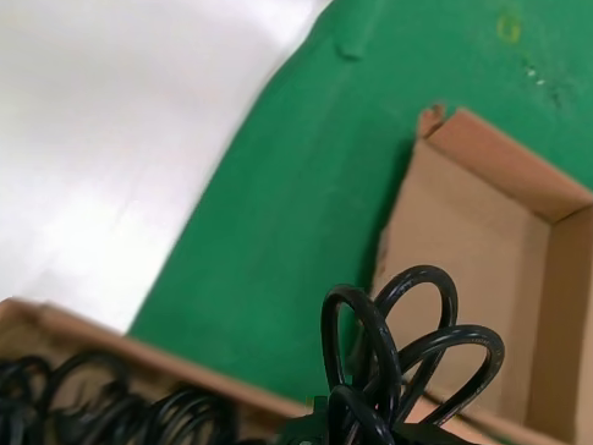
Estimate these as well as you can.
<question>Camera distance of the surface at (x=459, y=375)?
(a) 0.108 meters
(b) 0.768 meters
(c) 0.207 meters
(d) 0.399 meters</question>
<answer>d</answer>
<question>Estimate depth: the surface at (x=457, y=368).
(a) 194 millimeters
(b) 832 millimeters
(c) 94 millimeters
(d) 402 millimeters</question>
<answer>d</answer>
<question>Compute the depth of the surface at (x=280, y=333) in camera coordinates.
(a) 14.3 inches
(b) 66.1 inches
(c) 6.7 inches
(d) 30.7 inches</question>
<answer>a</answer>
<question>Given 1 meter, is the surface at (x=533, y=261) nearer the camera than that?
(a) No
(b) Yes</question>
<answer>b</answer>
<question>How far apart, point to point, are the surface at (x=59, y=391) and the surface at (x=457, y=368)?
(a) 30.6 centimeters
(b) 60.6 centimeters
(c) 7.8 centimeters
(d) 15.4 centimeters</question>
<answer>a</answer>
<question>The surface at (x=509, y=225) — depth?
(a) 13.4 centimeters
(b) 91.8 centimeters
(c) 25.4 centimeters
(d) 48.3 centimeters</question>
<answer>d</answer>
